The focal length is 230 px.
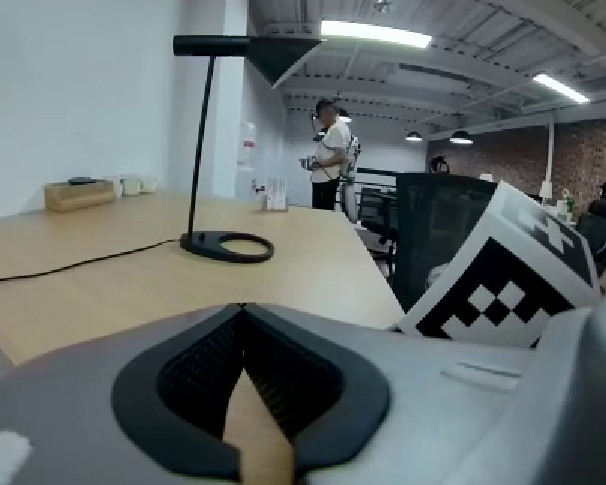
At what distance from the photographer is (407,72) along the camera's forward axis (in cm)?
316.4

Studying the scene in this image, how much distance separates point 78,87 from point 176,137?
74.8 cm

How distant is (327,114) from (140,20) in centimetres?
182.4

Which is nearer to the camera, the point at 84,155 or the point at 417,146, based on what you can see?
the point at 84,155

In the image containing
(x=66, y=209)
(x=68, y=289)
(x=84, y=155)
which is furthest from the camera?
(x=84, y=155)

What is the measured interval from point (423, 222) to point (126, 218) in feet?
2.909

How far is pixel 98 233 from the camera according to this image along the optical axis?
39.7 cm

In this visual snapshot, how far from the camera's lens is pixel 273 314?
10.3 cm

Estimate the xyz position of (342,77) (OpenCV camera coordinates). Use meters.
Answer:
(0.997, -3.252, 3.964)

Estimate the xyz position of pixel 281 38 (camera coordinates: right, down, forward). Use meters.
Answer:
(-0.017, -0.392, 0.335)

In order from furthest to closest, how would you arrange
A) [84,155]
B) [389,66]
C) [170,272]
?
[389,66] > [84,155] > [170,272]

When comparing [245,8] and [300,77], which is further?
[300,77]

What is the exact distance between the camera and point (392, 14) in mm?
2015

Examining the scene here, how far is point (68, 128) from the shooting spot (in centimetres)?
44.1

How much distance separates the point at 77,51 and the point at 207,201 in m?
0.813

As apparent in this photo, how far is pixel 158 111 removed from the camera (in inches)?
36.46

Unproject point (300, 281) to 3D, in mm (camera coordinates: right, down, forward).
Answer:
(-3, 70, 422)

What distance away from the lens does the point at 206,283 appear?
35.0 cm

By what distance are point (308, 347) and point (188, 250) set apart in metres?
0.427

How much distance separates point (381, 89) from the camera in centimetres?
400.5

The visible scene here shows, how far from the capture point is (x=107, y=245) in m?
0.364

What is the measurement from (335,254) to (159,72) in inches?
49.98

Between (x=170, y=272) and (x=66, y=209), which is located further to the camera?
(x=66, y=209)
